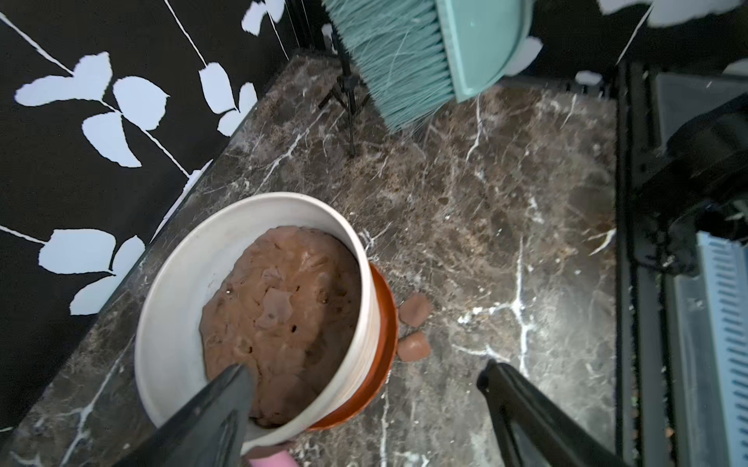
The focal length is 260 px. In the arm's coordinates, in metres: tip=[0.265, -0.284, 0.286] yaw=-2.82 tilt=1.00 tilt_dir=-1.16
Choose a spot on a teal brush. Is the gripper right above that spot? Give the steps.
Teal brush: at (429, 51)
Going straight down, the gripper lands at: (399, 385)
Gap right in the picture ≈ 0.045 m
Gap up in the picture ≈ 0.189 m
Picture right, in the arm's axes = (cos(yaw), sin(yaw)) = (cos(-2.82), sin(-2.82)) = (-0.949, -0.316)
Picture up, in the arm's axes = (-sin(yaw), cos(yaw)) = (0.316, -0.949)
Move = gap right * picture right + gap up * picture up = 0.045 * (-0.949, -0.316) + 0.189 * (0.316, -0.949) = (0.017, -0.194) m
Goal = tip + move = (0.265, -0.284) + (0.017, -0.194) = (0.282, -0.478) m
Length of the move = sqrt(0.017^2 + (-0.194)^2) = 0.195 m
Lined up (within 0.02 m)? 0.195 >= 0.02, so no
